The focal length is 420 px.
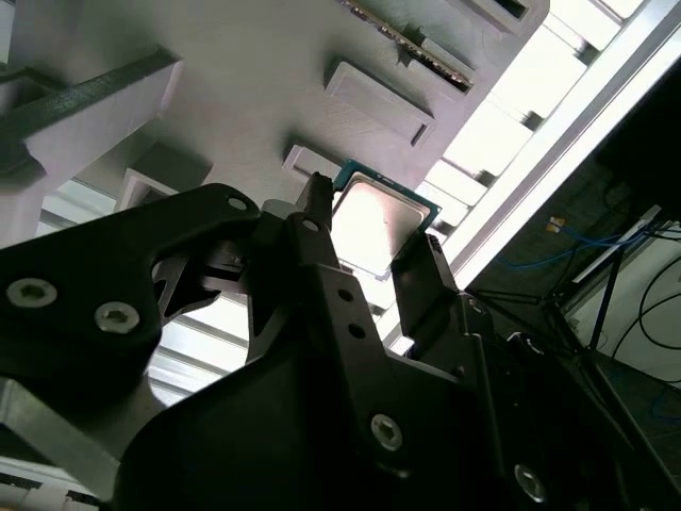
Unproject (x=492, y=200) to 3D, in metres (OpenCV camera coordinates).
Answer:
(0.095, -0.033, 0.260)

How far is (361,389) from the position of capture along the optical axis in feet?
0.221

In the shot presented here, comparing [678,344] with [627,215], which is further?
[678,344]

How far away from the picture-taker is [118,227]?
83 mm

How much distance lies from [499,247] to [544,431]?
208mm

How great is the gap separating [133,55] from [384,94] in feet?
0.415

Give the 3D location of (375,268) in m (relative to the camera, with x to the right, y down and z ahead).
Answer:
(0.013, 0.006, 0.156)

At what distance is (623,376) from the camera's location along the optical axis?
1.567 metres

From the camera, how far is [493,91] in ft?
0.734

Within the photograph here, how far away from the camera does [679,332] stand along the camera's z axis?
51.16 inches

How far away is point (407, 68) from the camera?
7.49 inches

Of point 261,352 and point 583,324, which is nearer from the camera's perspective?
point 261,352

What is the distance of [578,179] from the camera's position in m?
1.171

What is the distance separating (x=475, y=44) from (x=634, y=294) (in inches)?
51.23

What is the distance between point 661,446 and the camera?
73.39 inches

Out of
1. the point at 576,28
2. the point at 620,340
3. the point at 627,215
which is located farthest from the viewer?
the point at 620,340

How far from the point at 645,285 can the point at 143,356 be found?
1452mm

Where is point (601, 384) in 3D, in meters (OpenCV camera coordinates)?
(0.634, 0.318, 1.007)

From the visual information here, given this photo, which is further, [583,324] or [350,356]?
[583,324]

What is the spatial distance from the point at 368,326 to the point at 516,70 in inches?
7.68

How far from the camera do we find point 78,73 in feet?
0.697

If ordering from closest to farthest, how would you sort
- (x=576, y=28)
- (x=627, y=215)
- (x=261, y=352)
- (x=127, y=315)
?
1. (x=127, y=315)
2. (x=261, y=352)
3. (x=576, y=28)
4. (x=627, y=215)

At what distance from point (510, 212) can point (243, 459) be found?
0.806ft
